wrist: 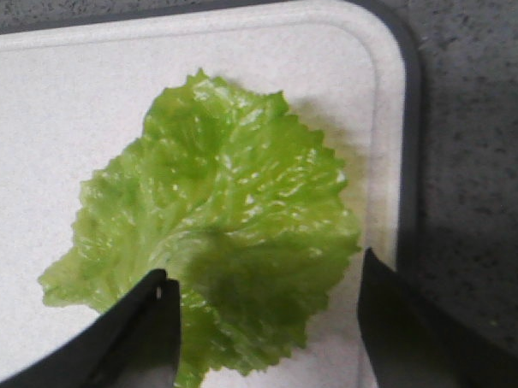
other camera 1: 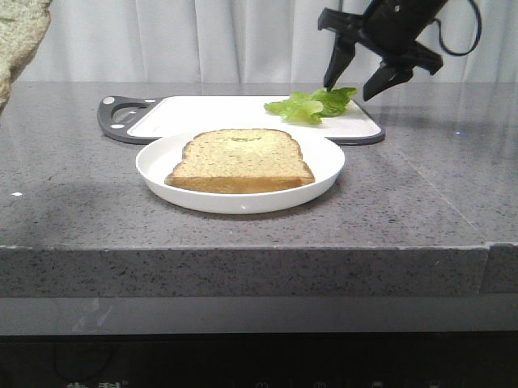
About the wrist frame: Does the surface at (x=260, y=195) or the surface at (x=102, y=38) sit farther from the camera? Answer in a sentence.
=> I'd go with the surface at (x=102, y=38).
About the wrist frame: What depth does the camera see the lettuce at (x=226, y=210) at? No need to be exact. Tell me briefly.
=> About 14 centimetres.
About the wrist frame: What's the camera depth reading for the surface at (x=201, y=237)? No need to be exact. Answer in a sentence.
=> The camera is 14 centimetres from the surface at (x=201, y=237).
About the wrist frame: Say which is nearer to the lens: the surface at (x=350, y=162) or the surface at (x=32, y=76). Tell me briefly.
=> Closer: the surface at (x=350, y=162)
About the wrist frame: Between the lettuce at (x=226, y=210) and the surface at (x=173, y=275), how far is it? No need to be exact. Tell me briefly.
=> Just about 3 centimetres.
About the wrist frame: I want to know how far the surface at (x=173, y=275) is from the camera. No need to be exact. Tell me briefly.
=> Depth: 14 centimetres.
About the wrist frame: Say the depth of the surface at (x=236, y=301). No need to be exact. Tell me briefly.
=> 14 centimetres, roughly.
